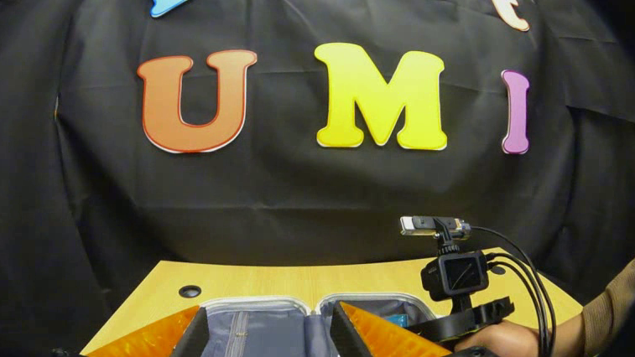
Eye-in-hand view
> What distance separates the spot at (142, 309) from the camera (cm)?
36.4
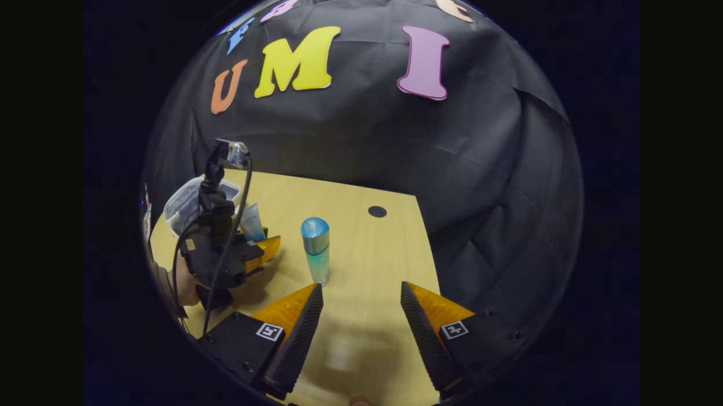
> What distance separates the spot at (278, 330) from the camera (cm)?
6.3
